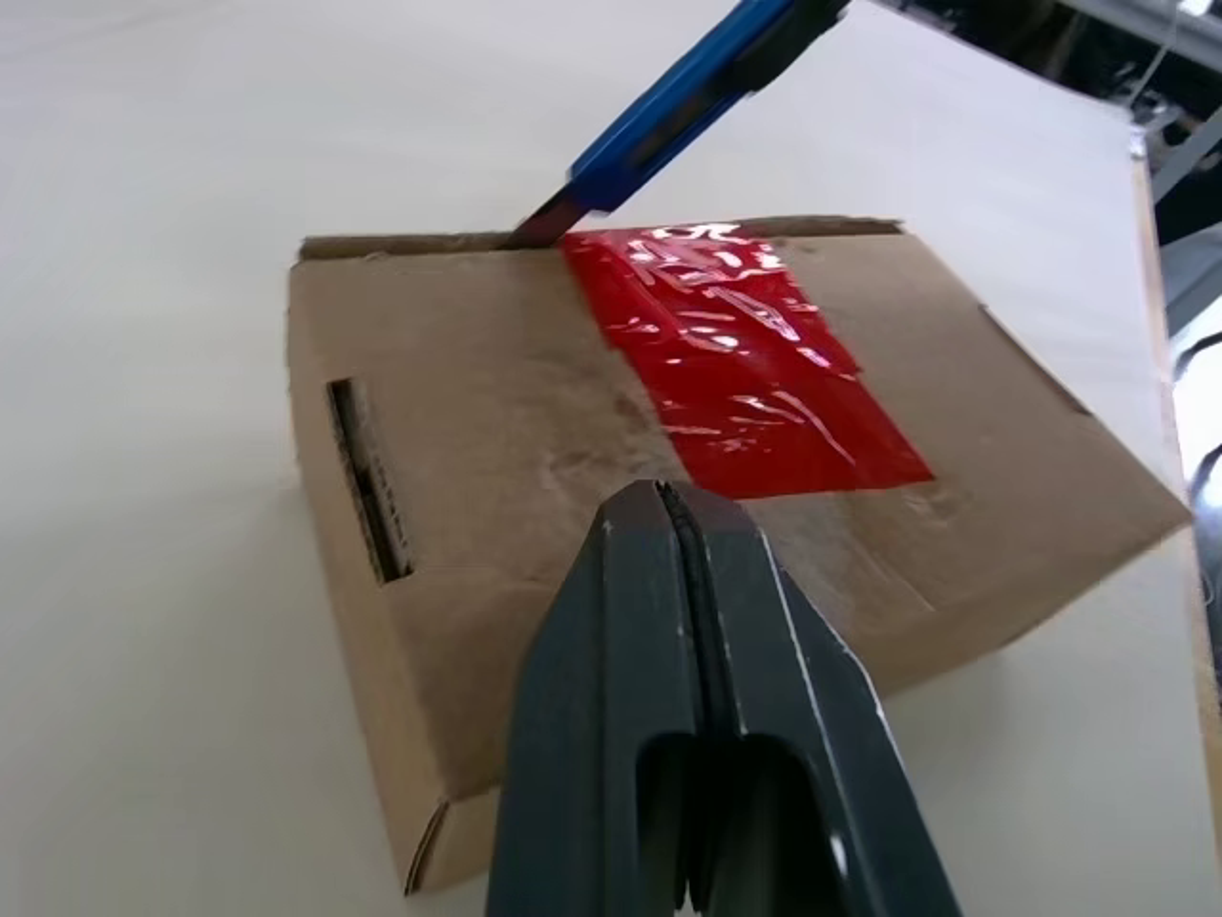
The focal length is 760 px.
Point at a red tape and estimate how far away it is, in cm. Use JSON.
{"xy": [760, 400], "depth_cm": 13.4}
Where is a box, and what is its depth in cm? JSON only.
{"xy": [468, 415], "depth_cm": 11.6}
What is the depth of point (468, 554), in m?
0.099
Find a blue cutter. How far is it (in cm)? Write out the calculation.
Location: (749, 48)
Endpoints: (646, 92), (691, 141)
Span in pixels = √((691 − 646)² + (141 − 92)²) = 67 px
Real span ≈ 1.1 cm
Distance from the camera = focal length × real span / span in pixels = 760 × 1.1 / 67 = 12.5 cm
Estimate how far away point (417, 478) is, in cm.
10.8
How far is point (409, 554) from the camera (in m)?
0.099
